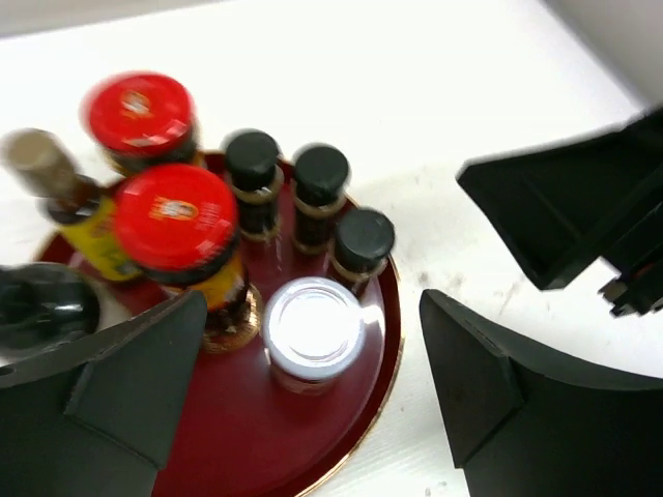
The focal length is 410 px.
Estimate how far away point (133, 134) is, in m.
0.239
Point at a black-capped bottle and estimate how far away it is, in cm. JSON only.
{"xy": [252, 150], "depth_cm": 27.9}
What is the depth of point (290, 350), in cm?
23.3
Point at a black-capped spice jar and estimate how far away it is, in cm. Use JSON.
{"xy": [321, 166], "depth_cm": 27.8}
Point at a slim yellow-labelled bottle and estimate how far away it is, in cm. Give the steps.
Location: (79, 206)
Edge pixels: (54, 221), (98, 184)
Size in pixels = sqrt((98 - 54)**2 + (221 - 184)**2) = 57 px
Actual size ~ 3.4 cm
Distance from the camera = focal length * actual size / size in pixels = 410 * 3.4 / 57 = 24.5 cm
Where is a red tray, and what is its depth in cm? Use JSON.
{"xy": [252, 439], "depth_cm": 29.7}
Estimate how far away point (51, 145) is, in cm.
21.1
